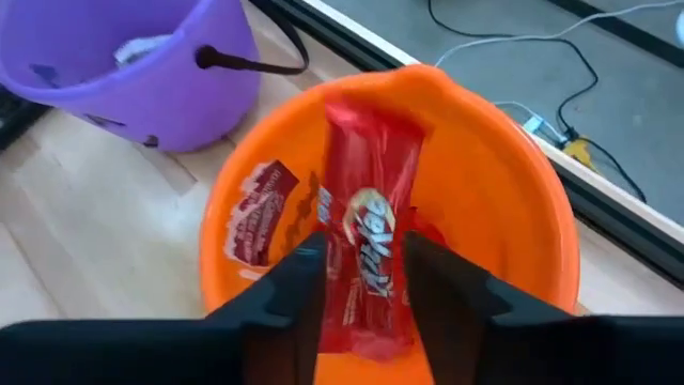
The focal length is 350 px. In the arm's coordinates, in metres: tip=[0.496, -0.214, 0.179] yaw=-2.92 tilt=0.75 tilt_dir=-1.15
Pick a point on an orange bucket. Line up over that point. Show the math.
Orange bucket: pixel (487, 194)
Where the gripper would land: (395, 296)
Offset right in the image ≈ 0.056 m
Offset up in the image ≈ 0.045 m
Image right, in the arm's axes = (cos(yaw), sin(yaw)) = (cos(-2.92), sin(-2.92)) = (-0.976, -0.220)
Image up, in the arm's axes = (-sin(yaw), cos(yaw)) = (0.220, -0.976)
Move = offset right × image right + offset up × image up = 0.056 × (-0.976, -0.220) + 0.045 × (0.220, -0.976) = (-0.045, -0.056) m
Goal = tip + move = (0.496, -0.214) + (-0.045, -0.056) = (0.451, -0.270) m
Length of the move = √((-0.045)² + (-0.056)²) = 0.072 m
Lined up already (within 0.02 m)? 0.072 ≥ 0.02, so no
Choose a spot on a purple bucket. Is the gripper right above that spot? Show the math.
Purple bucket: pixel (169, 105)
Where the gripper would land: (395, 296)
Offset right in the image ≈ -0.149 m
Offset up in the image ≈ 0.123 m
Image right, in the arm's axes = (cos(yaw), sin(yaw)) = (cos(-2.92), sin(-2.92)) = (-0.976, -0.220)
Image up, in the arm's axes = (-sin(yaw), cos(yaw)) = (0.220, -0.976)
Move = offset right × image right + offset up × image up = -0.149 × (-0.976, -0.220) + 0.123 × (0.220, -0.976) = (0.172, -0.087) m
Goal = tip + move = (0.496, -0.214) + (0.172, -0.087) = (0.668, -0.301) m
Length of the move = √(0.172² + (-0.087)²) = 0.193 m
Lined up (within 0.02 m)? 0.193 ≥ 0.02, so no
